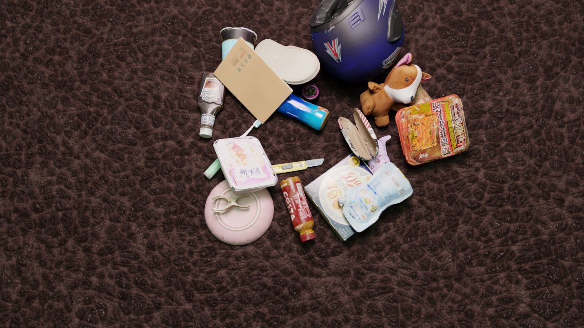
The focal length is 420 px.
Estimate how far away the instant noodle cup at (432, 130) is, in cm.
115.4
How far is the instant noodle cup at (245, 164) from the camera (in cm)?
113.6
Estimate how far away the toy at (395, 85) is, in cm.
115.3
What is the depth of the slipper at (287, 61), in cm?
120.6
